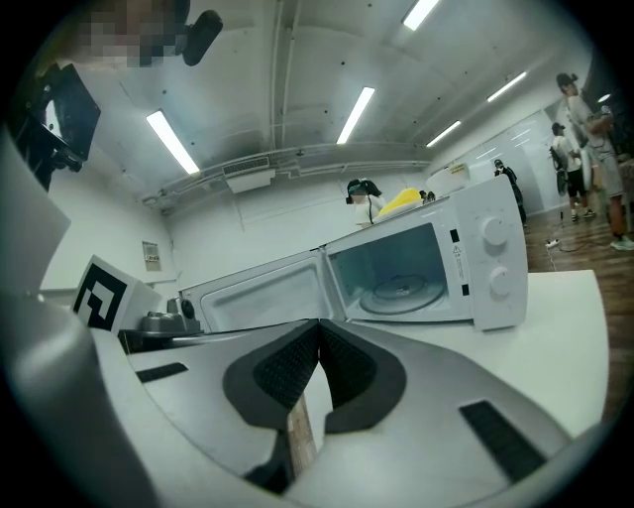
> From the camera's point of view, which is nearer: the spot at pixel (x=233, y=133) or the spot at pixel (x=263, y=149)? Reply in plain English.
Of the spot at pixel (x=233, y=133) and the spot at pixel (x=263, y=149), the shallower in depth is the spot at pixel (x=233, y=133).
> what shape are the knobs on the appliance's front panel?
they're round.
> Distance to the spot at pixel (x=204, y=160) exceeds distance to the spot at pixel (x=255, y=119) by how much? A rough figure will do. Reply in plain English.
The depth gap between the spot at pixel (x=255, y=119) and the farther spot at pixel (x=204, y=160) is 1ft.
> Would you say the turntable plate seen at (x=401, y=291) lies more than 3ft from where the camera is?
no
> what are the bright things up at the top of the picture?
they're long ceiling lights.
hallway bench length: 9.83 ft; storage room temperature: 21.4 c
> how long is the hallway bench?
the hallway bench is 9.83 ft long.
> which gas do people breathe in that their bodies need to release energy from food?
it's oxygen.
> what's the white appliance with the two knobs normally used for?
heating up food
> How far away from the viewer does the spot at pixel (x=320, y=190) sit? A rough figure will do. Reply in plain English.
The camera's distance to the spot at pixel (x=320, y=190) comes out to 11ft.
